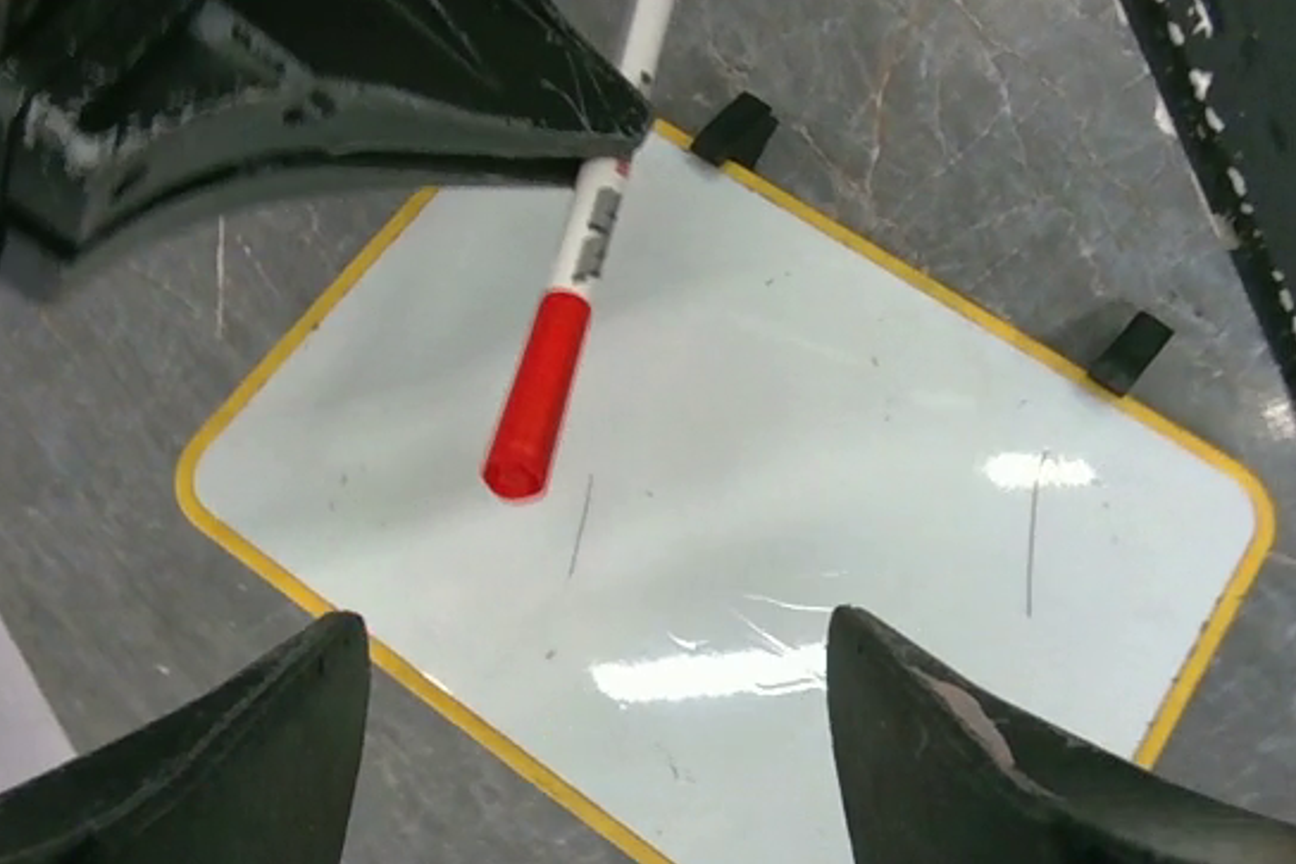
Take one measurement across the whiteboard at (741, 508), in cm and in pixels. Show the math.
Actual size ≈ 20.9 cm
Endpoints: (537, 780), (917, 274)
Size in the image = √((917 − 537)² + (780 − 274)²) = 633 px
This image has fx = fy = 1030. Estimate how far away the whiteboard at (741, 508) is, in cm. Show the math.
Depth = focal length × actual size / size in the image = 1030 × 20.9 / 633 = 34.0 cm
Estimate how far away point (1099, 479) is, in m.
0.33
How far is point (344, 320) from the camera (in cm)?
34.4
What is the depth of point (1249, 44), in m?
0.31
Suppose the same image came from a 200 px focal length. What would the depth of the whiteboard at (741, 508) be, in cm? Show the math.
Depth = focal length × actual size / size in the image = 200 × 20.9 / 633 = 6.6 cm
